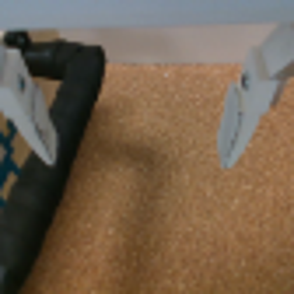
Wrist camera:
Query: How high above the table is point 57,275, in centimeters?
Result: 0.0 cm.
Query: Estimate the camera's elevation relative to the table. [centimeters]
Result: 34.6 cm.
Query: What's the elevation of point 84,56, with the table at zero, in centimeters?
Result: 15.8 cm.
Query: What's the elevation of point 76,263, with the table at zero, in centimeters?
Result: 0.0 cm.
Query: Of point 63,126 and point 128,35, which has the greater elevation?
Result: Point 63,126.
